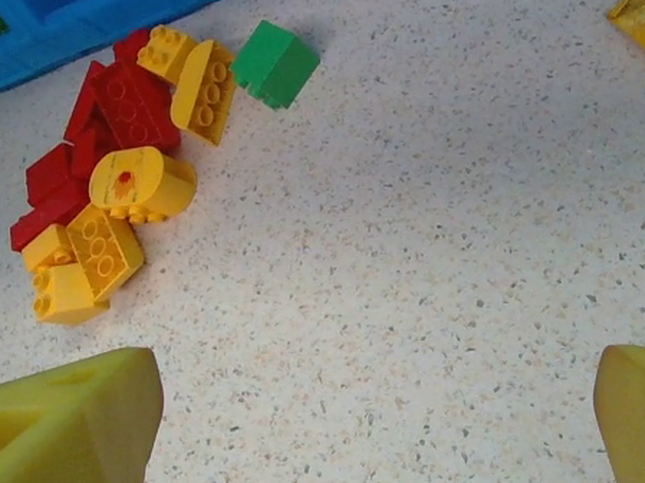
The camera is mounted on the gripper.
Question: Copying the photo's arrangement of the green lego @ (275, 62) and the red lego @ (48, 173) onto a shelf, which side would the green lego @ (275, 62) occupy, left or right?
a) left b) right
Answer: b

Question: Is it wrong to say that the red lego @ (48, 173) sits right of the green lego @ (275, 62) from the camera's point of view?
a) yes b) no
Answer: a

